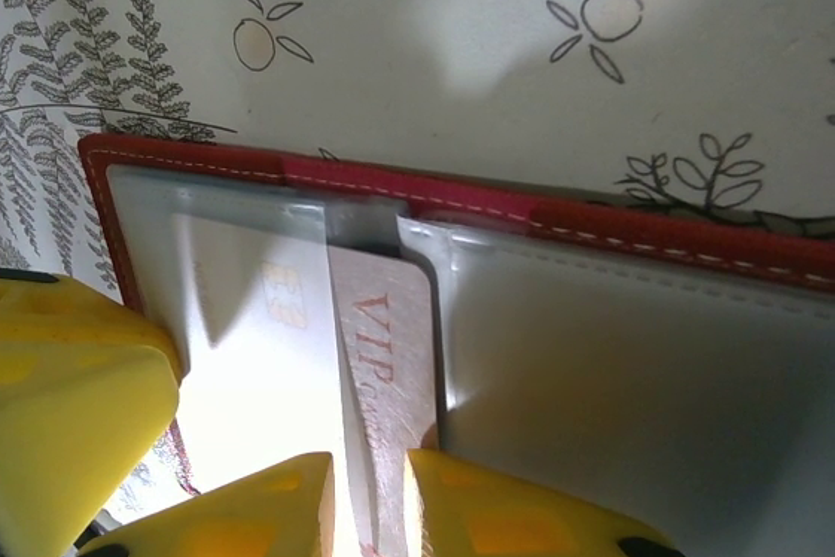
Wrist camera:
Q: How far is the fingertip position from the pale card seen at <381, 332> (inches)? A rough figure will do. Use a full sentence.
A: The distance separating the pale card seen at <381, 332> from the fingertips is 1 inch.
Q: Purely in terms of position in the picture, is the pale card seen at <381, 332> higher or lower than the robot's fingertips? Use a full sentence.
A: The pale card seen at <381, 332> is higher in the picture.
